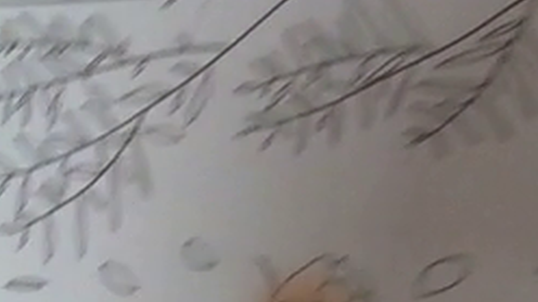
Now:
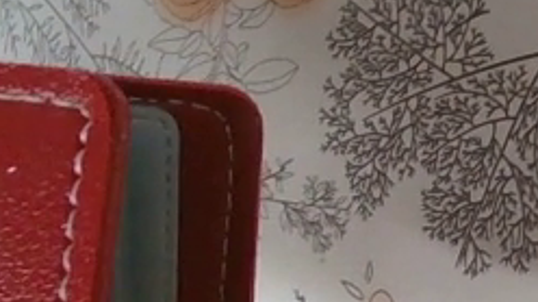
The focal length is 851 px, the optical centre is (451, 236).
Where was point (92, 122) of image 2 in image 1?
out of view
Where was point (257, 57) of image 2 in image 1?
out of view
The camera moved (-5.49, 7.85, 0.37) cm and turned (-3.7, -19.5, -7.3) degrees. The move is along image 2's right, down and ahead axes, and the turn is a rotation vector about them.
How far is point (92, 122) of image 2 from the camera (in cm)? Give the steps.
Same point in image 1: out of view, so can't triangulate
Depth: about 7.7 cm
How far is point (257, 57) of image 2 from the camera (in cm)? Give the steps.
Same point in image 1: out of view, so can't triangulate
Depth: about 21.8 cm
